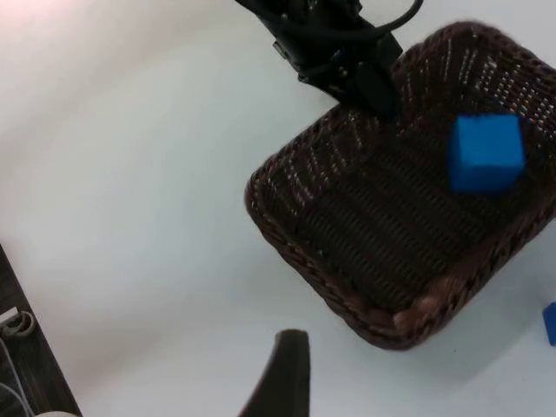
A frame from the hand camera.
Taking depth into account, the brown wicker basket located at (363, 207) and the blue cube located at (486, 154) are 11.6 cm apart.
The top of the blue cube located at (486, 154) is 6.7 cm above the work surface.
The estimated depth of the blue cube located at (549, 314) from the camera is 43.9 cm.
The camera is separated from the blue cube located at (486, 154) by 45.1 cm.
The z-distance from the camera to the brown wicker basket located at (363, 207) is 50.2 cm.
